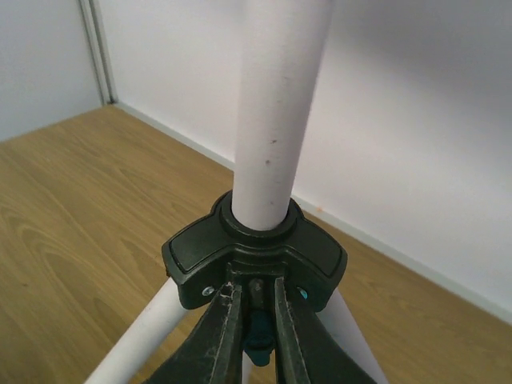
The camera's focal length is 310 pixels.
* **claw alignment to the black plastic bracket at pixel (216, 251):** Left by 1.3cm, up by 1.2cm
* **fingertip approach distance the pole at pixel (164, 311):** 0.8cm
* **Camera frame vertical offset sign from the tool axis for the pole at pixel (164, 311):** Down
* **fingertips to the black plastic bracket at pixel (216, 251) along approach axis:** 0.9cm
* **left or right from the jaws to the pole at pixel (164, 311):** Left
